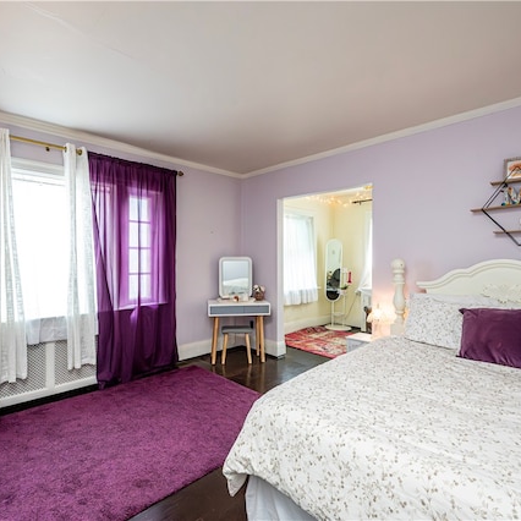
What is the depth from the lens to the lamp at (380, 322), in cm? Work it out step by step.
Opposite edges: (379, 304), (379, 337)
True span parallel to the image plane ≈ 33.2 cm
Span in the image = 337 - 304 = 33 px
Focal length ≈ 320 px
Depth = focal length · true span / span in the image = 320 · 33.2 / 33 = 321.9 cm
